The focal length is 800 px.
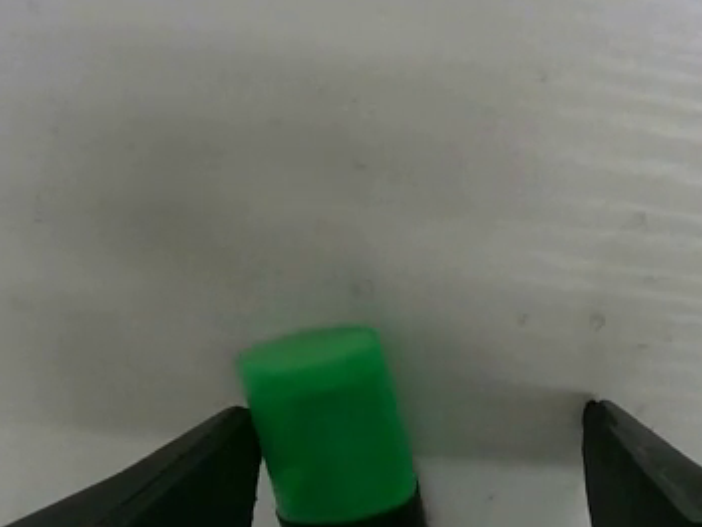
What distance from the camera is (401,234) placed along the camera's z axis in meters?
0.141

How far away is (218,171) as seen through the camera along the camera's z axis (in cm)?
14.4

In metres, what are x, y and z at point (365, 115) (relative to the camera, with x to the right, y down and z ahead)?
(0.003, -0.025, 0.136)

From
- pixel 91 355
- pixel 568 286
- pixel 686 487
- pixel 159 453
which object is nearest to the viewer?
pixel 686 487

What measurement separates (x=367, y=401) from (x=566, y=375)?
0.037m

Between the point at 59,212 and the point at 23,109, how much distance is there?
18 millimetres

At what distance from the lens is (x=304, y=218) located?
14.3 cm

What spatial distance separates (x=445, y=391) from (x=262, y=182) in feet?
0.166

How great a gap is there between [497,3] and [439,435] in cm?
7.8

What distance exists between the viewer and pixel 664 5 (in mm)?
122

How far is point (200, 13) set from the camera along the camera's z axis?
13.7 centimetres

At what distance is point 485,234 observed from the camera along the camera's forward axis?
0.138 m

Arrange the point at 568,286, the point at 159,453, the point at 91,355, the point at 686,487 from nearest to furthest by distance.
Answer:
the point at 686,487, the point at 159,453, the point at 568,286, the point at 91,355

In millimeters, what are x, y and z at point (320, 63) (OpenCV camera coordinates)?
(-5, -33, 135)

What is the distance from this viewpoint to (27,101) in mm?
147

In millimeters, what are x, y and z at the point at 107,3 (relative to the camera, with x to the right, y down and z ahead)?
(-40, -43, 139)

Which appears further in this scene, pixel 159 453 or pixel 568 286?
pixel 568 286

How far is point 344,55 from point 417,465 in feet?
0.254

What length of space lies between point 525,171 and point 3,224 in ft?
0.314

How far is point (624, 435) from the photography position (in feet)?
0.381

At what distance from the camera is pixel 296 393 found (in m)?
0.137

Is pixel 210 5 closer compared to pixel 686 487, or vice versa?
pixel 686 487
